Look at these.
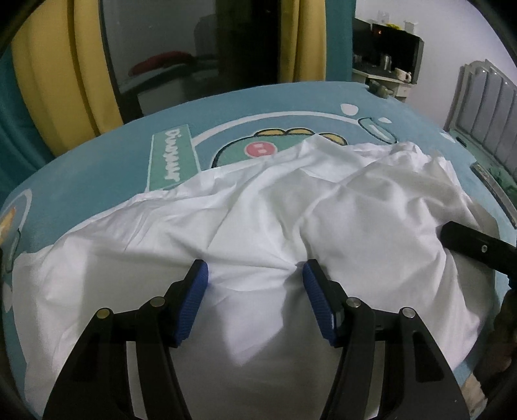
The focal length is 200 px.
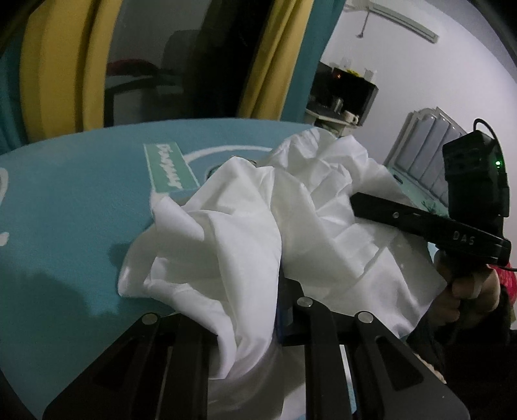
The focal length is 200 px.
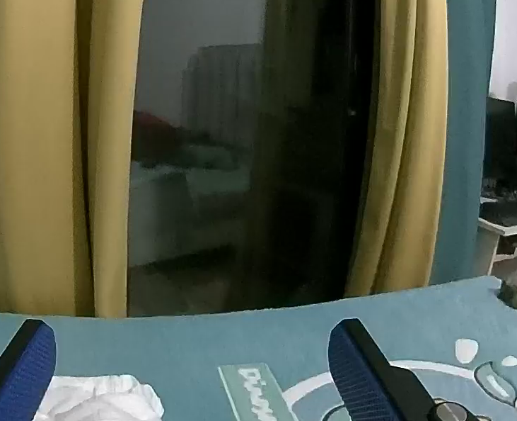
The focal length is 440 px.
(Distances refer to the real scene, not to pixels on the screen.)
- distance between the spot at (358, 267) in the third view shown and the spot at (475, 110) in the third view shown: 56 centimetres
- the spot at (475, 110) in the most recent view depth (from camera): 111 centimetres
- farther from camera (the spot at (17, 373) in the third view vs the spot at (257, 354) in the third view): the spot at (257, 354) in the third view
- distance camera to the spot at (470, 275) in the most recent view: 123 centimetres
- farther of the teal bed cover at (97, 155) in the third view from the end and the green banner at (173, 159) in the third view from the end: the teal bed cover
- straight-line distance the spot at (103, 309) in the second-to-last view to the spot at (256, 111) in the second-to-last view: 93 centimetres
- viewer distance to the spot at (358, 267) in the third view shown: 113 centimetres
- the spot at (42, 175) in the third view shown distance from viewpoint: 53 centimetres
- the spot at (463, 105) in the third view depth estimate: 109 centimetres
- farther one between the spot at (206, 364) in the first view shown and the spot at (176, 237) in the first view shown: the spot at (176, 237) in the first view shown
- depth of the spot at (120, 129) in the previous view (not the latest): 33 centimetres
